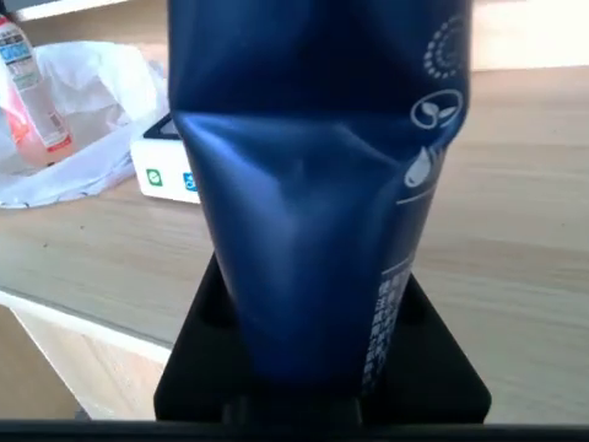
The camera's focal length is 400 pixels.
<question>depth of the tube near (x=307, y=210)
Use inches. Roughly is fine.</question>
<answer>2 in.</answer>
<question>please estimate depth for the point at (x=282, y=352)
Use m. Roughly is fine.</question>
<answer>0.07 m.</answer>
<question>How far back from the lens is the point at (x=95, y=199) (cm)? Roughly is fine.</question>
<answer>41 cm.</answer>
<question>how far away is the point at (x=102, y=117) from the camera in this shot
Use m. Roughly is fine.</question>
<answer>0.59 m.</answer>
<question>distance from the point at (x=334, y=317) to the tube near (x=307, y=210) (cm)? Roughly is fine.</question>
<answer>2 cm.</answer>
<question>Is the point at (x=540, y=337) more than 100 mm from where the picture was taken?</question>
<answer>Yes.</answer>
